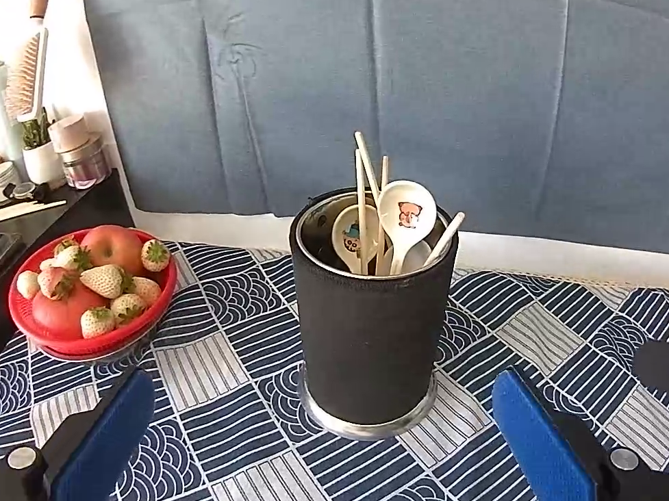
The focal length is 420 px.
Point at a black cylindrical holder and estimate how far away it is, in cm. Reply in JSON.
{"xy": [371, 340], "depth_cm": 24.9}
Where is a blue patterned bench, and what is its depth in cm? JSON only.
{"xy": [296, 497], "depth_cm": 27.1}
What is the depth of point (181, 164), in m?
0.553
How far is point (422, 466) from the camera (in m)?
0.286
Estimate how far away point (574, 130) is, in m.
0.396
